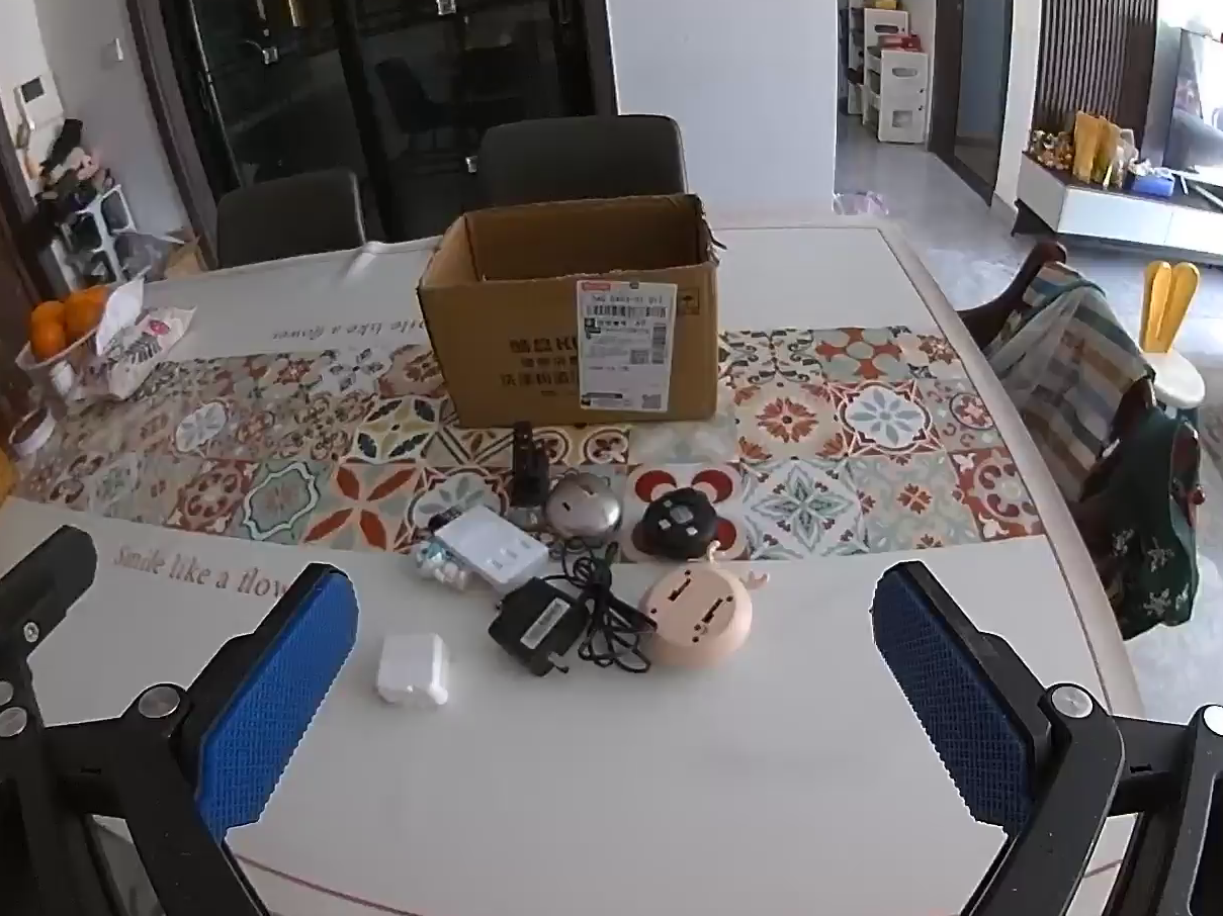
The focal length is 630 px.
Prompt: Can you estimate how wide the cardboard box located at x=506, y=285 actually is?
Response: Something like 22.6 cm.

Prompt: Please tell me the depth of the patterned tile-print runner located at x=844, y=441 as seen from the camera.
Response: Roughly 50.1 cm.

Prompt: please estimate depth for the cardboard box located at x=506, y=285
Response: Somewhere near 45.3 cm.

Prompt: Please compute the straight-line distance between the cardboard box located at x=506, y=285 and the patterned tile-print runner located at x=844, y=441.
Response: roughly 30.3 cm

